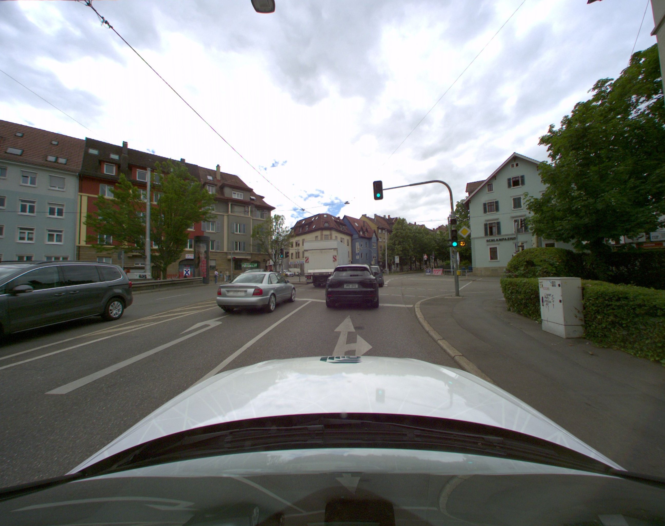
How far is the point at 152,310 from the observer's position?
895 cm

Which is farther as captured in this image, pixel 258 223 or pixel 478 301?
pixel 258 223

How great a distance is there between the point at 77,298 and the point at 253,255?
4184cm

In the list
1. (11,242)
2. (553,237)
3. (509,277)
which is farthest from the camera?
(11,242)

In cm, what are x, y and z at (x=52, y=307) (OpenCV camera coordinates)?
(-647, 104, 566)

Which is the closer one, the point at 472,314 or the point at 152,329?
the point at 152,329

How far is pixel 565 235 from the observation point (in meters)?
8.08

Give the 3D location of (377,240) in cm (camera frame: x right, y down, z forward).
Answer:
(1260, -652, 7746)

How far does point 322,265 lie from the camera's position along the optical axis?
58.6 ft

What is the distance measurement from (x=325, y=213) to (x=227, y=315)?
58929 millimetres

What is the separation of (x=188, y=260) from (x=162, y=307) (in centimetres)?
3495

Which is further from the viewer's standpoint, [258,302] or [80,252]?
[80,252]

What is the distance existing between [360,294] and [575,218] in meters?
7.63

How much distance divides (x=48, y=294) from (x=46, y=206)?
1520 inches

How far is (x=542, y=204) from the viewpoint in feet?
29.4

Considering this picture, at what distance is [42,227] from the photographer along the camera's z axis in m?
29.9

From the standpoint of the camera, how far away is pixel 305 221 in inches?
2759

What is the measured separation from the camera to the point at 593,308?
407cm

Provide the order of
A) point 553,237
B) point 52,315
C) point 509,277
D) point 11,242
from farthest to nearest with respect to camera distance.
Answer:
point 11,242, point 553,237, point 509,277, point 52,315

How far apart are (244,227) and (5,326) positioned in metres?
42.4

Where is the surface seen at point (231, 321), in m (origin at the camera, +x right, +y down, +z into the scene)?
(-2.89, 1.63, 6.80)

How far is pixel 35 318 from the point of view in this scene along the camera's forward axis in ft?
17.4

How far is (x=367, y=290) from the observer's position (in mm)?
8425
